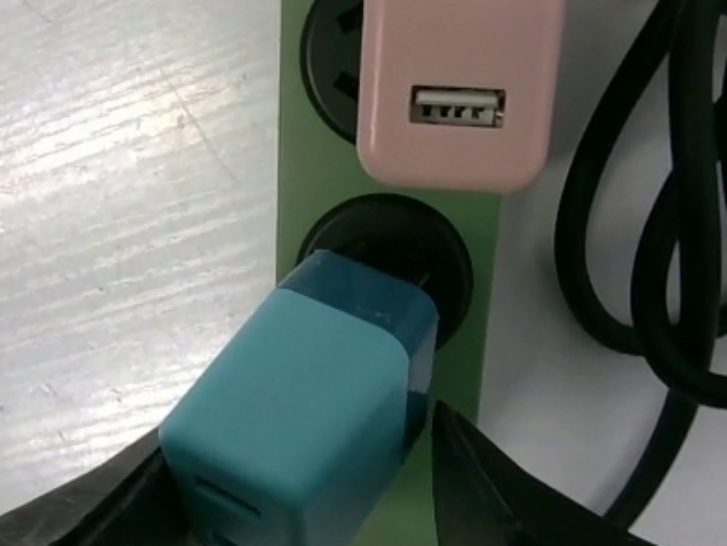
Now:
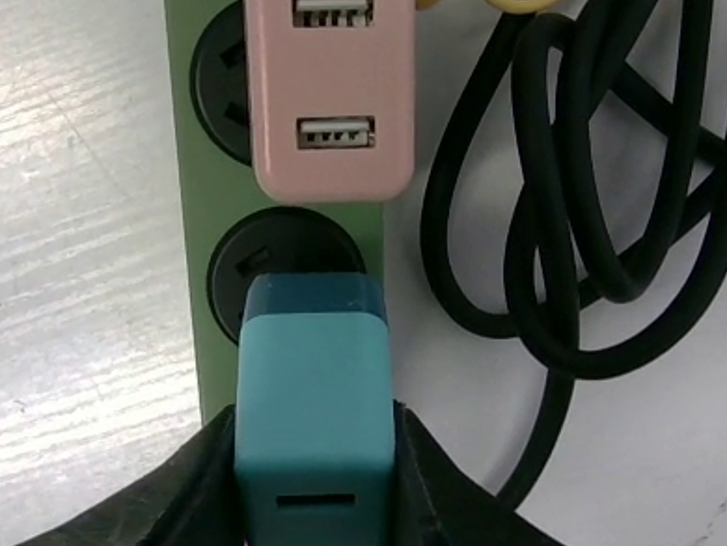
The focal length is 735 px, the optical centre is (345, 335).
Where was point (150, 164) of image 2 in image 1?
[261, 147]
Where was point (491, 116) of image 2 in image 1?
[648, 98]
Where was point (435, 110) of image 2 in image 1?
[580, 94]
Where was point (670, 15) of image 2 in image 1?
out of view
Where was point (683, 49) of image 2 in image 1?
out of view
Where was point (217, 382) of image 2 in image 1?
hidden
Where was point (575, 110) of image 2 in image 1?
out of view
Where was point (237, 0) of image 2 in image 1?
out of view
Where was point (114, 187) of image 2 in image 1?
[223, 170]
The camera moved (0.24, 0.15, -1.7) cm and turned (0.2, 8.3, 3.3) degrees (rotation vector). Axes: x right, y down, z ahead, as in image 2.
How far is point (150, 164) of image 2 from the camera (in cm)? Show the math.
Same point in image 1: (261, 147)
Lens distortion: small
With the camera's turn undone = (261, 147) rotated by (-0.2, -8.3, -3.3) degrees = (140, 153)
Parallax in y = 153 - 164 = -11 px
Pixels from centre = 153 - 335 = -182 px
Depth = (focal length · move down - pixels from centre · move ahead) / parallax = (735 · 0.15 - (-182) · (-1.7)) / (-11) = (110.25 - 309.4) / (-11) = -199.15 / (-11) = 18.1 cm
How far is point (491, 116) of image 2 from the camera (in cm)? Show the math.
Same point in image 1: (648, 98)
Lens distortion: small
With the camera's turn undone = (648, 98) rotated by (-0.2, -8.3, -3.3) degrees = (516, 98)
Parallax in x = 516 - 491 = 25 px
Pixels from centre = 516 - 345 = 171 px
Depth = (focal length · move right - pixels from centre · move ahead) / parallax = (735 · 0.24 - 171 · (-1.7)) / 25 = (176.4 - (-290.7)) / 25 = 467.1 / 25 = 18.7 cm
